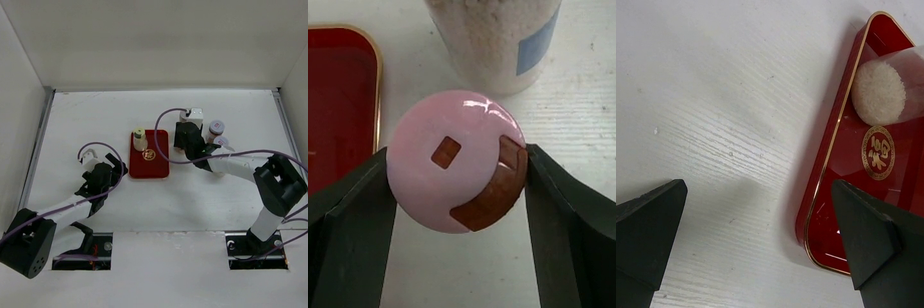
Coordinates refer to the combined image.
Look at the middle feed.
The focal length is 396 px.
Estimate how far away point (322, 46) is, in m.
0.26
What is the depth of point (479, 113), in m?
0.12
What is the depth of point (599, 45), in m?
0.25
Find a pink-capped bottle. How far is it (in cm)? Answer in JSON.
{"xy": [442, 196], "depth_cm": 12.0}
